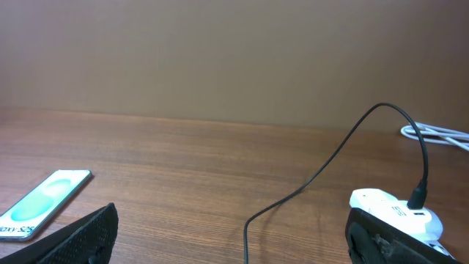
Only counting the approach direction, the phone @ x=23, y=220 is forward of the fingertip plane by 0.17 m.
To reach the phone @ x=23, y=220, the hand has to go left.
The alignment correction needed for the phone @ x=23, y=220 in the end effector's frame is 0.28 m left and 0.17 m down.
